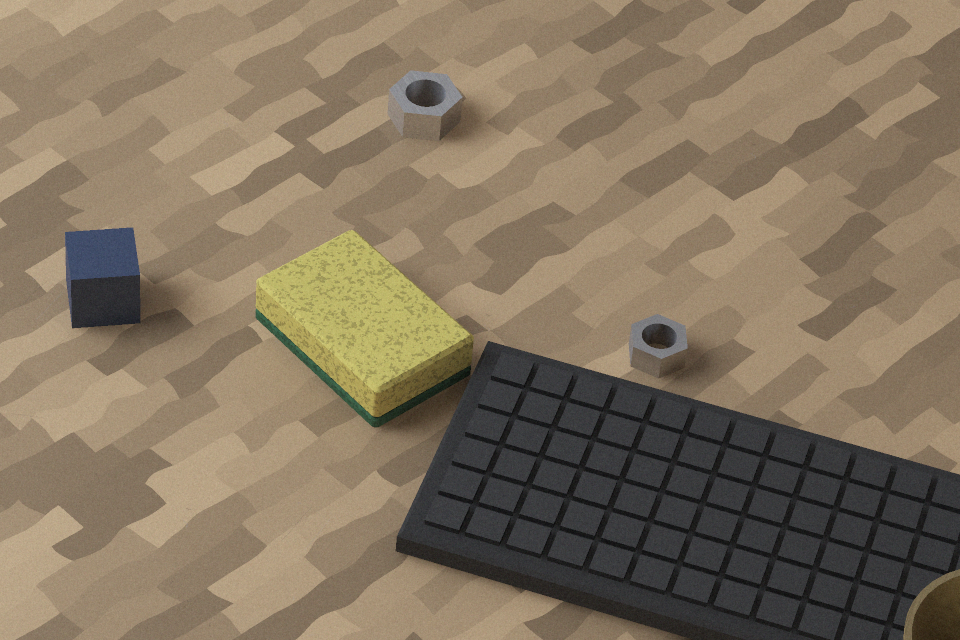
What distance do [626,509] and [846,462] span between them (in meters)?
0.107

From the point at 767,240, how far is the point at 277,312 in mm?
252

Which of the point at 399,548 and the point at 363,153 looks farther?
the point at 363,153

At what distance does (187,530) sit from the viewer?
1497 mm

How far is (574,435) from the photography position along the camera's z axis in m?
1.534

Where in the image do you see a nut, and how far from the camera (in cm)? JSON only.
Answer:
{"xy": [661, 335], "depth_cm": 159.5}

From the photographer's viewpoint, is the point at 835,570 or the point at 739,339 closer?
the point at 835,570

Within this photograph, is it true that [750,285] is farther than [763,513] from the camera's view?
Yes

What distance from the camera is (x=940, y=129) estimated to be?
67.76 inches

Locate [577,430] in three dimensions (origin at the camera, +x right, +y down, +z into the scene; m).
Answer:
(0.044, 0.050, 1.533)

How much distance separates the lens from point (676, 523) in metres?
1.497

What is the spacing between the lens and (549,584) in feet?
4.843

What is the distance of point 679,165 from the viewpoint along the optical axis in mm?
1688

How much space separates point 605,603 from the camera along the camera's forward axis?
1.473 meters

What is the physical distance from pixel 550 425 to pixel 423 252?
0.139 meters

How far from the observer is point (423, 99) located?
1.704 meters

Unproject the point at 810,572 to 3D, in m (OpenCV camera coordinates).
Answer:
(0.145, 0.111, 1.484)

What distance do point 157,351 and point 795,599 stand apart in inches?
12.73
